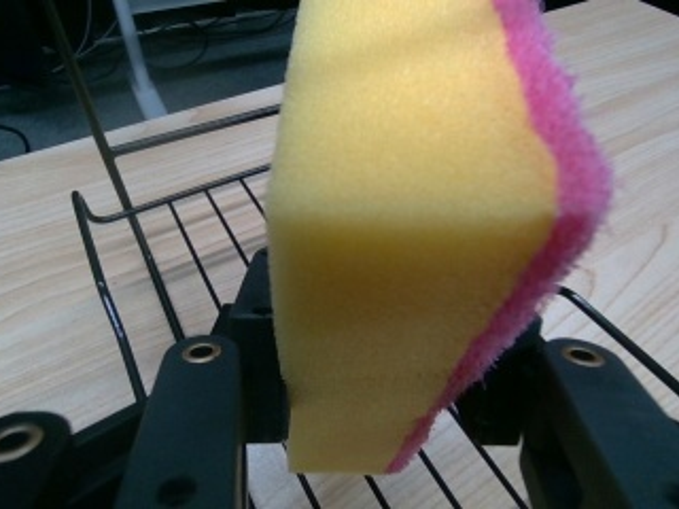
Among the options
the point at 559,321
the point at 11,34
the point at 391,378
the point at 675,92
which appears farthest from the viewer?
the point at 11,34

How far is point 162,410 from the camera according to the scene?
0.059 meters

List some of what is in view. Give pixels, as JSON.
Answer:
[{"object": "sponge", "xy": [410, 223]}]

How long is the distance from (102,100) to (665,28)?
4.995 ft

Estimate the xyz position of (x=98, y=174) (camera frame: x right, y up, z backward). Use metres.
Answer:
(-0.144, 0.047, -0.268)

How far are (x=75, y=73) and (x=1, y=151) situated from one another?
145.1 cm

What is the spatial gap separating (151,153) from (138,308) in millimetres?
117

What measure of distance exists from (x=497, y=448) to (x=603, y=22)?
440mm

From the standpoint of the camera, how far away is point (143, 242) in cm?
21.7

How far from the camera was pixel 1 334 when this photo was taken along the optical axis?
0.646 ft

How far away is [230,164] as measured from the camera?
0.282m

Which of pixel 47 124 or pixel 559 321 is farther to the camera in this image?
pixel 47 124

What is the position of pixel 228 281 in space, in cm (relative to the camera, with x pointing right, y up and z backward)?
(-5.5, -1.3, -22.3)

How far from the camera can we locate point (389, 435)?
8.1 cm

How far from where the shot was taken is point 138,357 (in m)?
0.195

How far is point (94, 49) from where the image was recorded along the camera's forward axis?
1.626 m

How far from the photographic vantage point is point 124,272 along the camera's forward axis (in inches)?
8.78

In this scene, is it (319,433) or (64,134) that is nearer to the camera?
(319,433)
